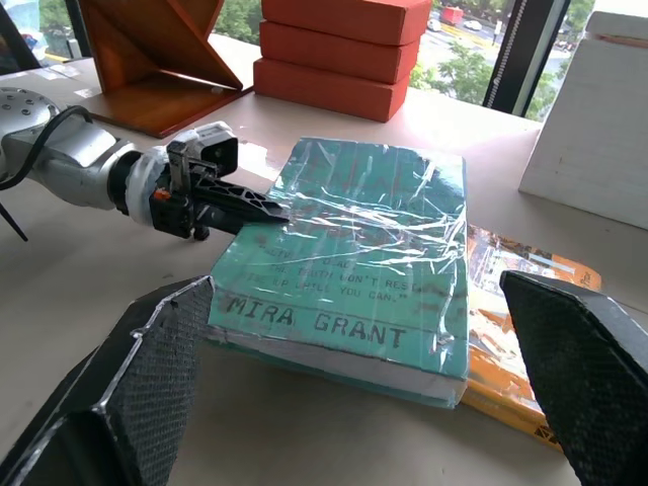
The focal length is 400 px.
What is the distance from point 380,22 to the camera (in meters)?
0.517

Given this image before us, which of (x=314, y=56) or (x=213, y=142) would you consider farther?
(x=314, y=56)

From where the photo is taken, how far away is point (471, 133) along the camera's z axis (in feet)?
1.924

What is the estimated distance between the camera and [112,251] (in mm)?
337

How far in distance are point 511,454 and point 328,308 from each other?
0.449ft

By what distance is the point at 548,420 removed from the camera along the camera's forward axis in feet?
0.264

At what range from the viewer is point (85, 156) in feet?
0.935

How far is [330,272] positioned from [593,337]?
18.2 centimetres

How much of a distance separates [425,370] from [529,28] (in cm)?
76.7

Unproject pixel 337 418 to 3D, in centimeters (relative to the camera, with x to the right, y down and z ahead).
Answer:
(1.2, 10.3, 23.2)

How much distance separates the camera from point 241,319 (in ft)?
0.720

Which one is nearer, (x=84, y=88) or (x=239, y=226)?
(x=239, y=226)

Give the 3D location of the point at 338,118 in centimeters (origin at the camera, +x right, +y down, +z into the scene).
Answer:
(3.0, -18.1, 58.4)

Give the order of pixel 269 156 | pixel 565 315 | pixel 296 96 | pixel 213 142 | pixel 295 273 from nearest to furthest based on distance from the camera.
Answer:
pixel 565 315, pixel 295 273, pixel 213 142, pixel 269 156, pixel 296 96

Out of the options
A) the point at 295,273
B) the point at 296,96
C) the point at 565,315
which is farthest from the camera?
the point at 296,96

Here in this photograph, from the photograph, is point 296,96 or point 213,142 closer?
point 213,142

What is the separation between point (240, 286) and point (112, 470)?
182mm

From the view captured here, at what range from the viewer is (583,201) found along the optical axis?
443mm

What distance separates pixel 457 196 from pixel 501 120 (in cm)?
41.0

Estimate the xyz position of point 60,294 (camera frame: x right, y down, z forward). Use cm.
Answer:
(-19.6, 3.9, 30.1)

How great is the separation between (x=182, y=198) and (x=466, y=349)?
8.08 inches

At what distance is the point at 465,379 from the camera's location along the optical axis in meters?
0.191

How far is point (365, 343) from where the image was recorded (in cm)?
20.5
